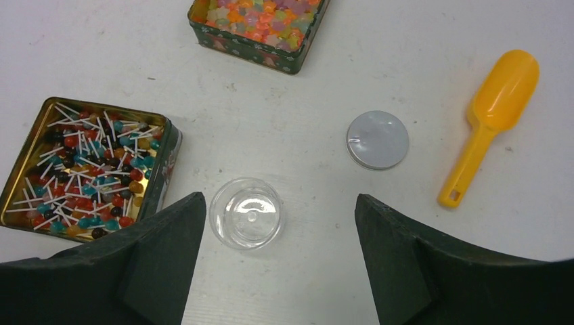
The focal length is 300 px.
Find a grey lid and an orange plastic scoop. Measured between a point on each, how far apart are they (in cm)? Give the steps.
Grey lid: at (377, 135), depth ≈ 40.0 cm
Orange plastic scoop: at (501, 99), depth ≈ 37.0 cm
Difference in the image plane ≈ 15.5 cm
Depth difference = 40.0 - 37.0 = 3.0 cm
Distance = sqrt(difference in the image plane^2 + depth difference^2) = sqrt(15.5^2 + 3.0^2) = 15.8 cm
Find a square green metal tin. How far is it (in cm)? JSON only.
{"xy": [283, 61], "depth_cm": 41.2}
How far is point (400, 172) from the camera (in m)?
0.40
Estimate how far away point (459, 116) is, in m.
0.42
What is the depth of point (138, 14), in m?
0.48
